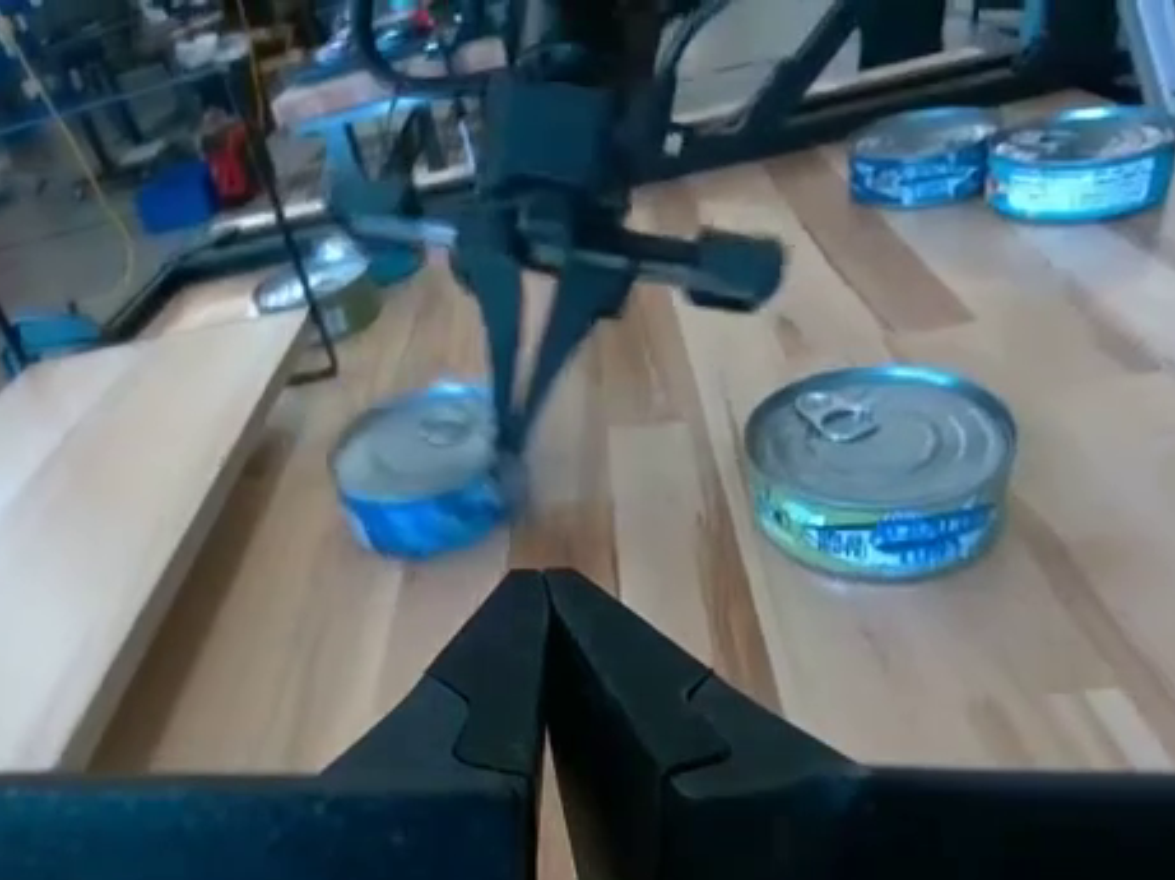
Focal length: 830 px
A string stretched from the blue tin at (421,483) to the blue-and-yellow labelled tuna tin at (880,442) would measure 0.170 meters.
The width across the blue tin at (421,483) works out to 0.068 meters.
